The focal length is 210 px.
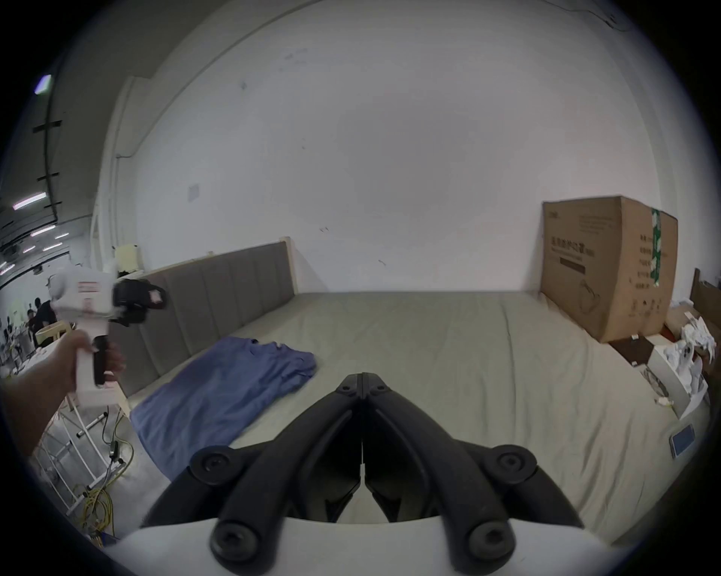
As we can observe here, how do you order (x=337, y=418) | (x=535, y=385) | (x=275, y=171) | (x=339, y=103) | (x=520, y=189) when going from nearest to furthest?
(x=337, y=418), (x=535, y=385), (x=520, y=189), (x=339, y=103), (x=275, y=171)

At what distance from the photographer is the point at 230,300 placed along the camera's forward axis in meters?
0.85

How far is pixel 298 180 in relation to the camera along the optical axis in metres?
1.18

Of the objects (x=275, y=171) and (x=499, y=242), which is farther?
(x=275, y=171)

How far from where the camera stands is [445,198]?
971mm

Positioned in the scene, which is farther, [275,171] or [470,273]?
[275,171]

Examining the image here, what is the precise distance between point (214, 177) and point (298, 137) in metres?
0.90

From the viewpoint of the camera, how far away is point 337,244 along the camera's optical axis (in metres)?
1.22

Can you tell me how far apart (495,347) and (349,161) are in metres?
1.13

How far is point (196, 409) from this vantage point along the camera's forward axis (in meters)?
0.37

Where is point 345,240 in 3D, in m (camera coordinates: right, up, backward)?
(-0.084, 0.277, -1.200)

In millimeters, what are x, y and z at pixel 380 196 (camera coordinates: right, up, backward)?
(106, 492, -1067)

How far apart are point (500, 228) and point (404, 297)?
627mm

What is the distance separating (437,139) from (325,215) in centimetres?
76.0

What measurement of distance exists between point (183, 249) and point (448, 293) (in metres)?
2.52

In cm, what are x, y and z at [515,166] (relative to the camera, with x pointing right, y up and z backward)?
(79.9, 63.1, -78.8)

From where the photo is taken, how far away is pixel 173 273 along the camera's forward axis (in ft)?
1.92

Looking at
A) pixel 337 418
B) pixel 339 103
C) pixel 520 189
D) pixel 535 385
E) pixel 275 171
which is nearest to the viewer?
pixel 337 418

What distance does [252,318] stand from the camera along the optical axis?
3.188ft

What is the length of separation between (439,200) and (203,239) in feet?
6.44

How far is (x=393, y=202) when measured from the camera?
41.56 inches

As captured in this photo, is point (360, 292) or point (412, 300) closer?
point (412, 300)

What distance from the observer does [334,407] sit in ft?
0.25
